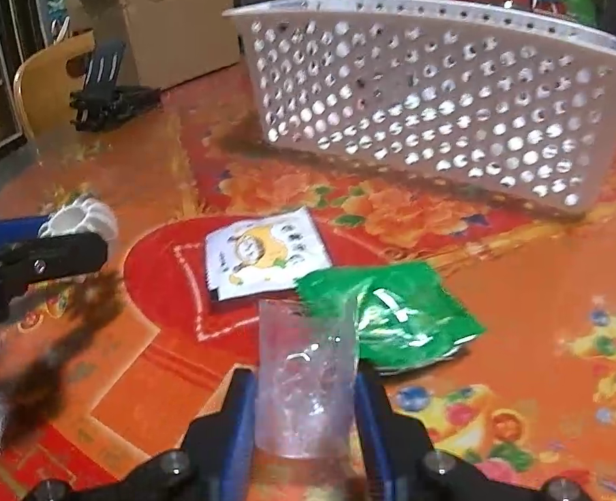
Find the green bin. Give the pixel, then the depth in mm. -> not found
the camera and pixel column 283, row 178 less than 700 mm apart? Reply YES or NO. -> YES
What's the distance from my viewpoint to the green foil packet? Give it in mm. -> approx. 177 mm
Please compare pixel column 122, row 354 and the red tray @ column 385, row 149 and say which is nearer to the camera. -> red tray not found
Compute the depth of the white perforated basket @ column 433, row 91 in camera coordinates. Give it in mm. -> approx. 240 mm
